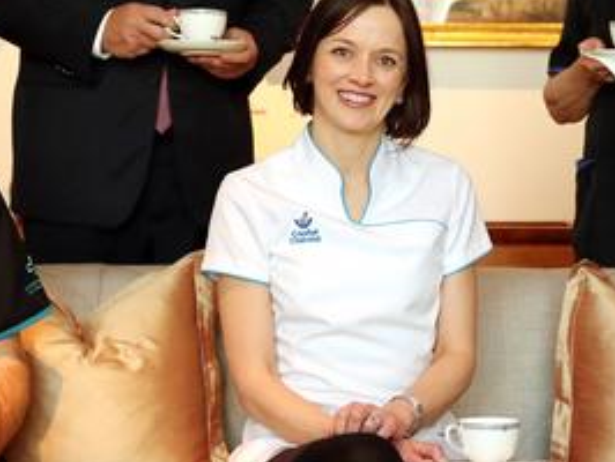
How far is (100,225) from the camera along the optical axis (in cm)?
330

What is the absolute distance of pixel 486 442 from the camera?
97.2 inches

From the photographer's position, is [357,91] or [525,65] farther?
[525,65]

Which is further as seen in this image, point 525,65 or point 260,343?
point 525,65

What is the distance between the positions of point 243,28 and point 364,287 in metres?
0.76

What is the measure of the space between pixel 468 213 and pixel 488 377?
37 cm

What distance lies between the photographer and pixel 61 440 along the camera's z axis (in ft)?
9.64

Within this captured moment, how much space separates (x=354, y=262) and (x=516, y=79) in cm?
204

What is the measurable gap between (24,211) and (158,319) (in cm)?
48

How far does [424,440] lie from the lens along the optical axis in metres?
2.77

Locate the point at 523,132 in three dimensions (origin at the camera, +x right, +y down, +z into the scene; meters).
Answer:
(0.58, -0.26, 4.70)

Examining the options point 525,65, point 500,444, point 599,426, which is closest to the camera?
point 500,444

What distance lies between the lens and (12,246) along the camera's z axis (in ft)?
9.20

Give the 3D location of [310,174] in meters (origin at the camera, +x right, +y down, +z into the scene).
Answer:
(0.01, -0.09, 2.85)

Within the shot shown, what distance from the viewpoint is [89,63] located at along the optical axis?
127 inches

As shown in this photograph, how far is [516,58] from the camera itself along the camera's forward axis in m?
4.72

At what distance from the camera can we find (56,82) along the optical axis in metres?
3.29

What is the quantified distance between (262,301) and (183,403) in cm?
31

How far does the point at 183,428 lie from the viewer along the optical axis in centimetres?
298

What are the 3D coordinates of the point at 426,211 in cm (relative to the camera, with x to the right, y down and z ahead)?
(19, -3, 284)

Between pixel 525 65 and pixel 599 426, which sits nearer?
pixel 599 426

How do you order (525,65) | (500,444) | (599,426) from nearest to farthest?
(500,444) → (599,426) → (525,65)

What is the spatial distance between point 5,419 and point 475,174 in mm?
2252
